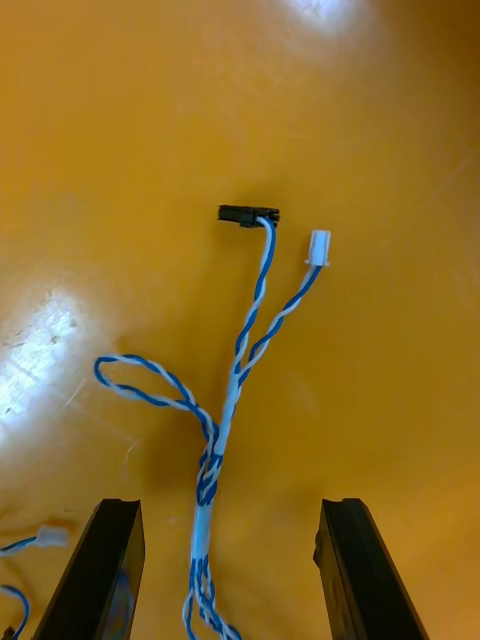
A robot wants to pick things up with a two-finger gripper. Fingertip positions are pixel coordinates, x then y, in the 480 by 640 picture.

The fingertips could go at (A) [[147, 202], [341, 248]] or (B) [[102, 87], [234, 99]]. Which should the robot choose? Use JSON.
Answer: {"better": "A", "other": "misses"}

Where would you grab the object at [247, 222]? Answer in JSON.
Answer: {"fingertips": [[188, 212], [304, 233]]}

